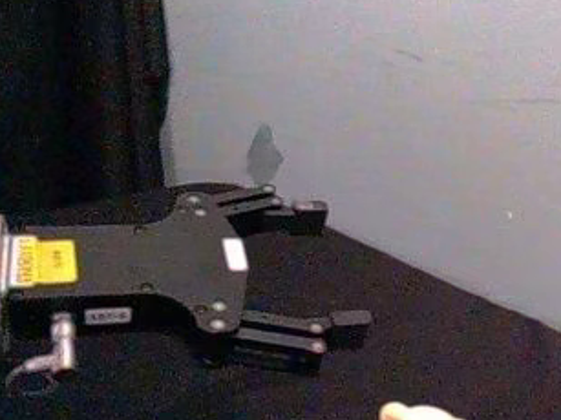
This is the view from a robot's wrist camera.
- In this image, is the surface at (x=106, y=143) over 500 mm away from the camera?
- yes
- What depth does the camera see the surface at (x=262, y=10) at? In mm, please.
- It's 752 mm away.
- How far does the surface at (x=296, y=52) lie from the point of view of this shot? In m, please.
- 0.722 m.
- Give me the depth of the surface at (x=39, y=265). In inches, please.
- Somewhere near 12.1 in.
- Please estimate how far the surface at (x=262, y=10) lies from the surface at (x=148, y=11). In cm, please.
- approx 20.8 cm
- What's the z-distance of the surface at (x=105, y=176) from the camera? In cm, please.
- 93.6 cm.
